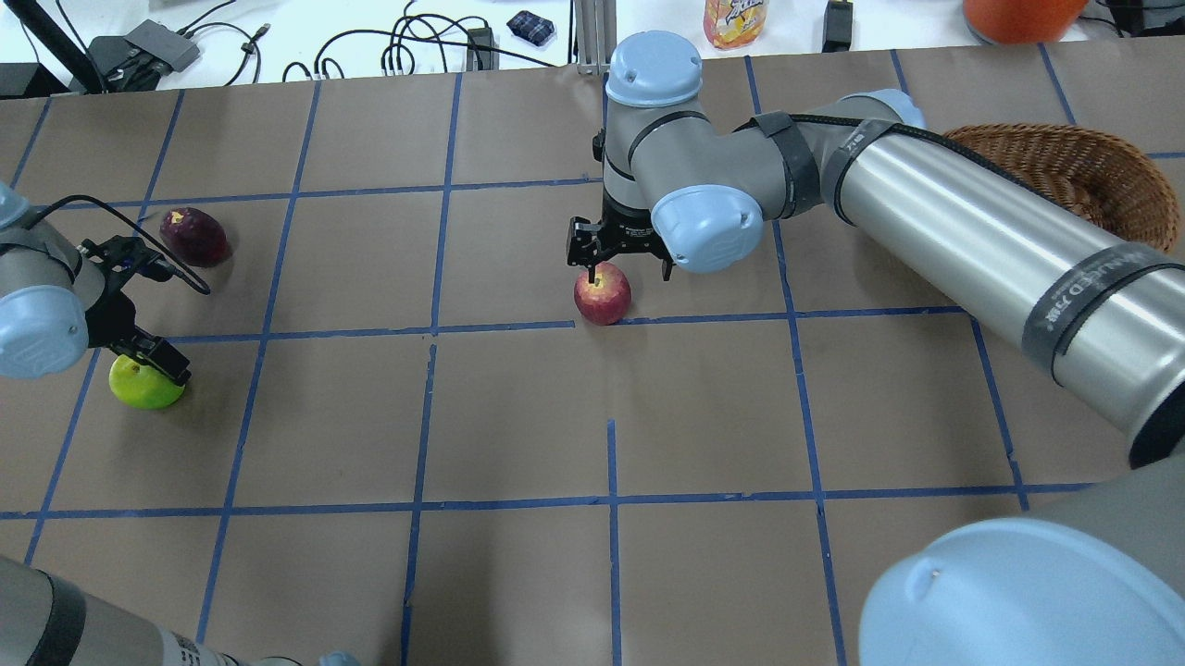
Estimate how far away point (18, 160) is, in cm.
107.0
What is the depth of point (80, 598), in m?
0.36
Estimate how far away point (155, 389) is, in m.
0.82
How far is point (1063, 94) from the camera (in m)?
0.99
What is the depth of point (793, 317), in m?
0.87
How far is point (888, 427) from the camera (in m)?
0.80
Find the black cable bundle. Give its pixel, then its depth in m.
(479, 40), 1.182 m
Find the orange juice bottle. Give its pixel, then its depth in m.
(728, 24), 1.147 m
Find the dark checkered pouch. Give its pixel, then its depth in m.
(535, 30), 1.210 m
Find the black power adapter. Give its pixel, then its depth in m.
(838, 16), 1.175 m
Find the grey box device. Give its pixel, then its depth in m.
(176, 51), 1.228 m
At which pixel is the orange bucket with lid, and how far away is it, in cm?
(1000, 22), 110.9 cm
